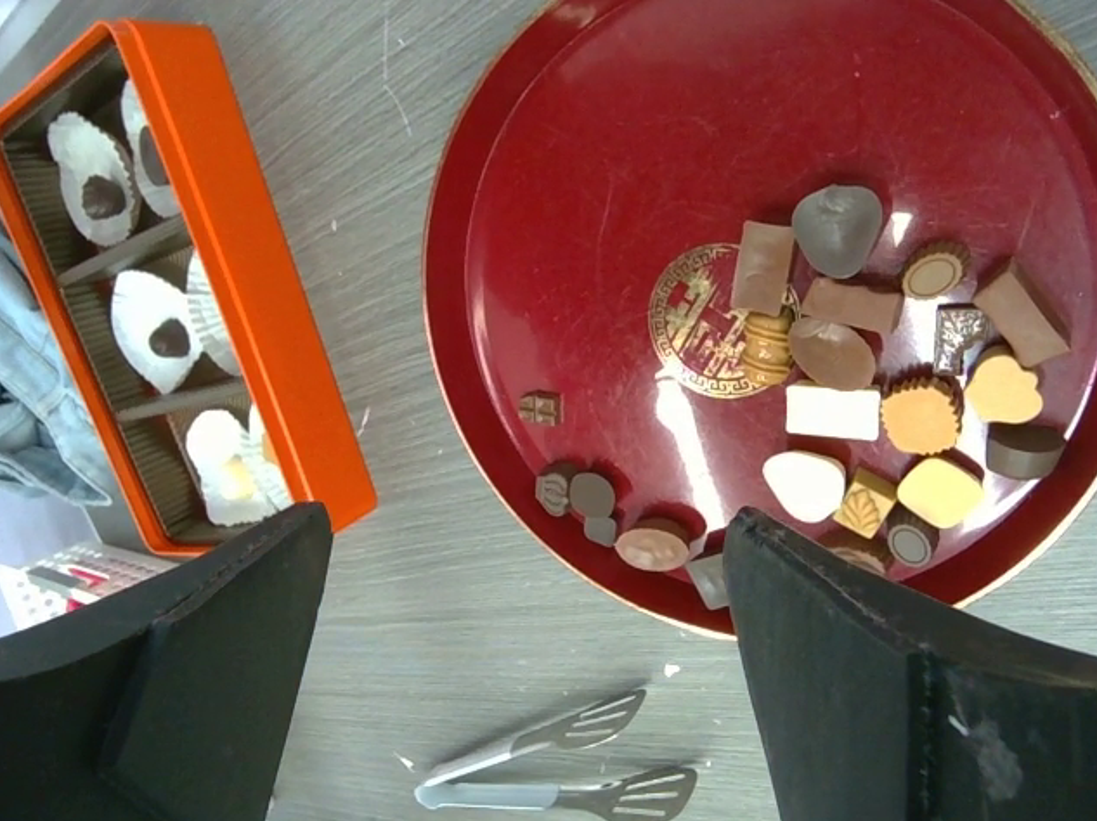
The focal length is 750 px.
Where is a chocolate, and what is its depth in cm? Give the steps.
Position in the image: (832, 350)
Endpoints: (790, 347), (875, 364)
Size in the image = √((875 − 790)² + (364 − 347)²) = 87 px
Real size ≈ 3.3 cm
Distance = focal length × real size / size in the image = 750 × 3.3 / 87 = 28.4 cm
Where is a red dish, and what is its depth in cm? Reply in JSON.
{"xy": [664, 113], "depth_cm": 31.7}
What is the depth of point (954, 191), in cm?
27.2
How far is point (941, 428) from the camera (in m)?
0.285
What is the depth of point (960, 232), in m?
0.274
